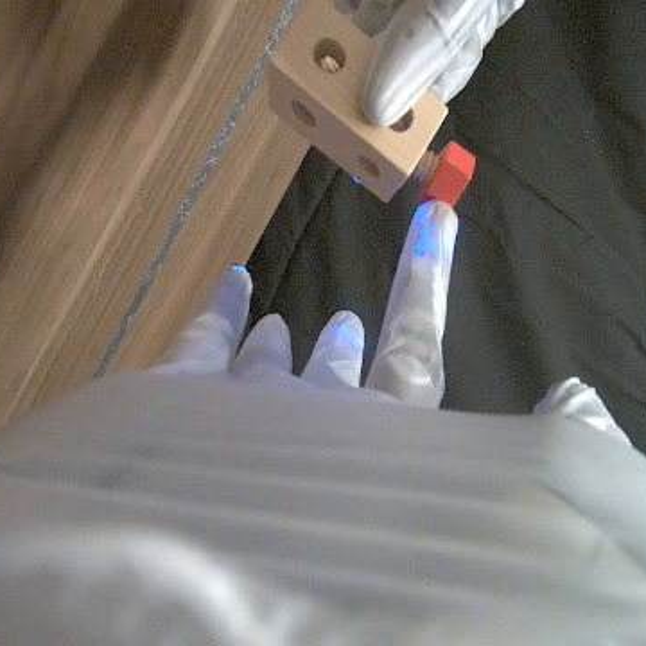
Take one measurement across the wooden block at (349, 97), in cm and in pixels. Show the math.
True size ≈ 6.2 cm
Edges: (280, 40), (421, 157)
Size in the image = √((421 − 280)² + (157 − 40)²) = 183 px
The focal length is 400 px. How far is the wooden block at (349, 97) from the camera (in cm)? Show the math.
Distance from the camera = focal length × true size ÷ size in the image = 400 × 6.2 ÷ 183 = 13.6 cm
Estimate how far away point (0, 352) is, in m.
0.247
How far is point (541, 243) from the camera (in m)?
0.639
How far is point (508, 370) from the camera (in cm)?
64.9
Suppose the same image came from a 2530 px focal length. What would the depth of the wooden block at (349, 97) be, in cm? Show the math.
Distance from the camera = focal length × true size ÷ size in the image = 2530 × 6.2 ÷ 183 = 85.7 cm
